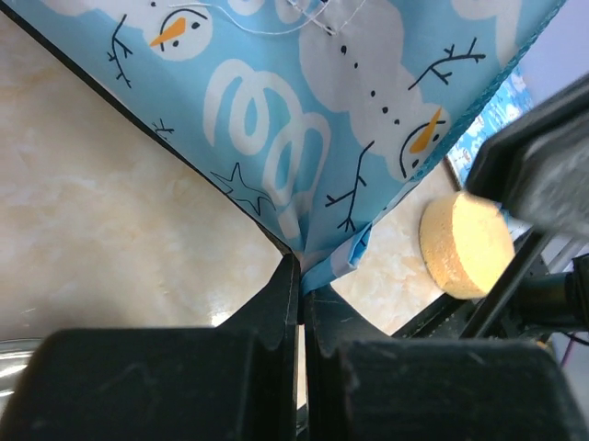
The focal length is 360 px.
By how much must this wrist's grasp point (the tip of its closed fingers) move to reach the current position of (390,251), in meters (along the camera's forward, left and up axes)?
(0.182, -0.083, -0.009)

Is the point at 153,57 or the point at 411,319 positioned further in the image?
the point at 411,319

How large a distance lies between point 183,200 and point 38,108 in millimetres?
94

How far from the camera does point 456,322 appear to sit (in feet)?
1.162

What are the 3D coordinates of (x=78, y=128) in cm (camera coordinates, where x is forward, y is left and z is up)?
(21.0, 13.0, 5.5)

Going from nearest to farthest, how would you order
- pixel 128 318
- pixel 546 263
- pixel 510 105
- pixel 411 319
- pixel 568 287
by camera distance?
1. pixel 128 318
2. pixel 411 319
3. pixel 568 287
4. pixel 546 263
5. pixel 510 105

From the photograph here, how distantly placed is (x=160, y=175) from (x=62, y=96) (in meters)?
0.070

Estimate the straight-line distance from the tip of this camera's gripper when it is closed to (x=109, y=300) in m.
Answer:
0.118

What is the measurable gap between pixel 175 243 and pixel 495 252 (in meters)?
0.303

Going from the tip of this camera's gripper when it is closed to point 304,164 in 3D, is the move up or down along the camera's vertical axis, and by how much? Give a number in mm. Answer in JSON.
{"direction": "up", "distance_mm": 37}

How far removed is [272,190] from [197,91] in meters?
0.039

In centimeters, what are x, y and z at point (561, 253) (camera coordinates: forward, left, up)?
(53.1, -39.3, -4.8)

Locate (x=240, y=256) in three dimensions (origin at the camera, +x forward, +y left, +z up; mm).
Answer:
(247, 40, -24)

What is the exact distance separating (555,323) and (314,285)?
0.381 metres

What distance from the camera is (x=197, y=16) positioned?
11.0 cm

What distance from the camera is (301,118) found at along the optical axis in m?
0.111

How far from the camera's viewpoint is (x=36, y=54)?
0.679ft

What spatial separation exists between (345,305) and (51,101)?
21.2cm

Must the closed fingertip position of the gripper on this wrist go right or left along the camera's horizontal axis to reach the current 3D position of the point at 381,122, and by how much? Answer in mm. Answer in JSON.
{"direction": "right", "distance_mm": 22}

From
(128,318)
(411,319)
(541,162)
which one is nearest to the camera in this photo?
(541,162)

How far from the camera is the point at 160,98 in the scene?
0.383ft

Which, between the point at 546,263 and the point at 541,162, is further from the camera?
the point at 546,263

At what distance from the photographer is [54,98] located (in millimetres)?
206

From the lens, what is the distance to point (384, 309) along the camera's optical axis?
30.8 centimetres

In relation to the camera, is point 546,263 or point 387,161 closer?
point 387,161

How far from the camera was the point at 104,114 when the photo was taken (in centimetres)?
22.0

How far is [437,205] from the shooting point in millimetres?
360
